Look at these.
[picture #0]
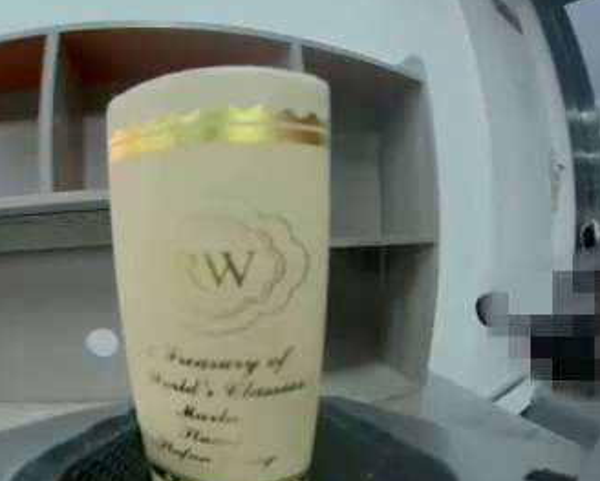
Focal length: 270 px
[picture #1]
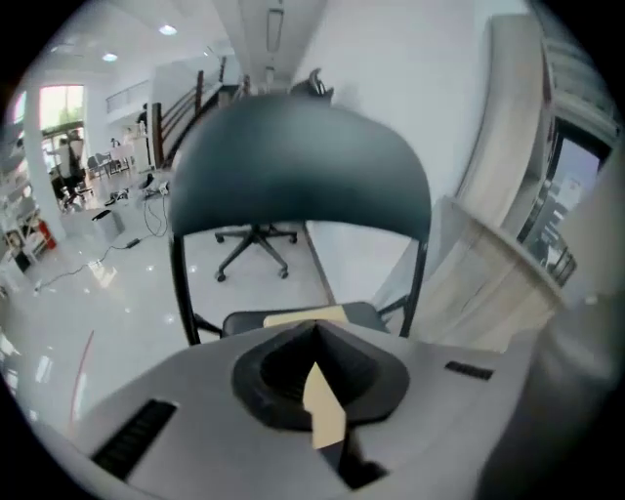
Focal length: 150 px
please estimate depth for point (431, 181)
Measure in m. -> 0.284 m
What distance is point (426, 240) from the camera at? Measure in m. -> 0.267 m
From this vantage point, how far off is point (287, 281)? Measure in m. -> 0.874 m
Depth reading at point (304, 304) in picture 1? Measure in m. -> 0.791 m
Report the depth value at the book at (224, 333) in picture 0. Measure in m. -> 0.047 m
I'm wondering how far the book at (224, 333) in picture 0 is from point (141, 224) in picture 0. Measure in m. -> 0.026 m
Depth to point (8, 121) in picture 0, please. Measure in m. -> 0.243 m
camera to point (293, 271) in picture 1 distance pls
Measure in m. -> 0.944 m
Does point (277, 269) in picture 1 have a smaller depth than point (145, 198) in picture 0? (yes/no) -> no
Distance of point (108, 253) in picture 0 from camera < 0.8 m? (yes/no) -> yes
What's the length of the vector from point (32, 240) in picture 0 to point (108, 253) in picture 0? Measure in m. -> 0.120 m
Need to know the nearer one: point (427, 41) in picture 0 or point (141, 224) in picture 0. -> point (141, 224) in picture 0
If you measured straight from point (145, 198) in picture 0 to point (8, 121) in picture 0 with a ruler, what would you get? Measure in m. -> 0.459 m
